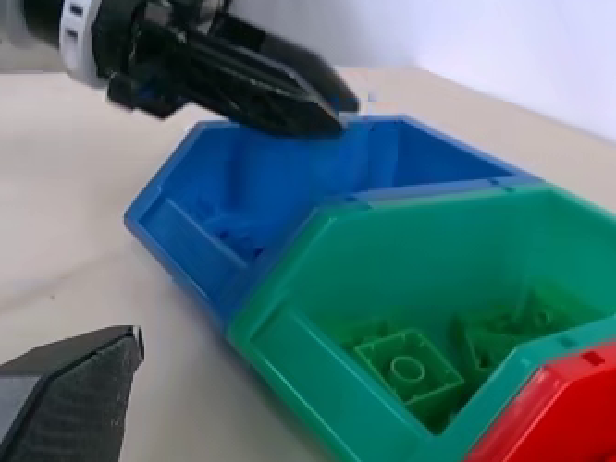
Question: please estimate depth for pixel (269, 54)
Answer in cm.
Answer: 33.1 centimeters

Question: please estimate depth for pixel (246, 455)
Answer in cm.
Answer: 26.7 centimeters

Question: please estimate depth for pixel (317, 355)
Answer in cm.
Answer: 26.3 centimeters

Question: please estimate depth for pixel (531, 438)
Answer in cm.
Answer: 20.0 centimeters

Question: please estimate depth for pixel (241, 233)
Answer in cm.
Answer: 39.4 centimeters

